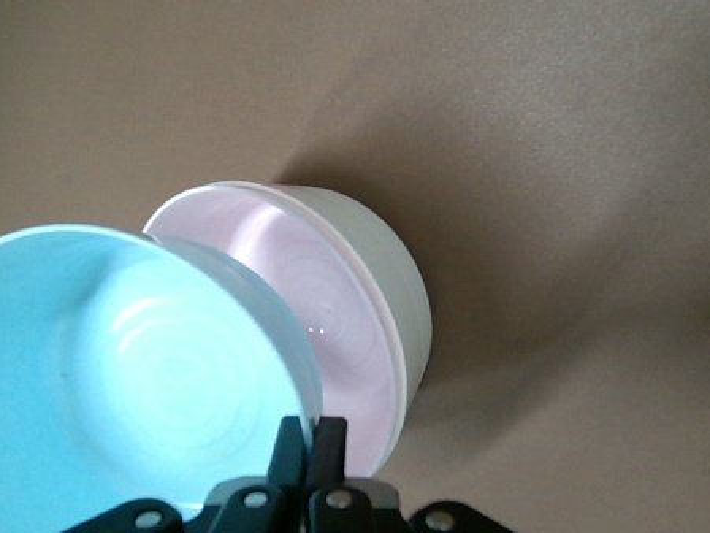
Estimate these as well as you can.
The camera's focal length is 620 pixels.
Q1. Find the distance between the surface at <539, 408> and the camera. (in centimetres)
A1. approx. 22.1 centimetres

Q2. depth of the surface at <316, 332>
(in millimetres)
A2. approx. 239 millimetres

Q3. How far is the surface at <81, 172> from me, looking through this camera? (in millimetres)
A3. approx. 324 millimetres

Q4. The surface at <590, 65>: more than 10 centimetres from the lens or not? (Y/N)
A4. Y

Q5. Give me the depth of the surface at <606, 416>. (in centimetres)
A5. approx. 20.9 centimetres

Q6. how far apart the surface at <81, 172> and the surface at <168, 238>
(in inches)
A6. approx. 7.8 inches

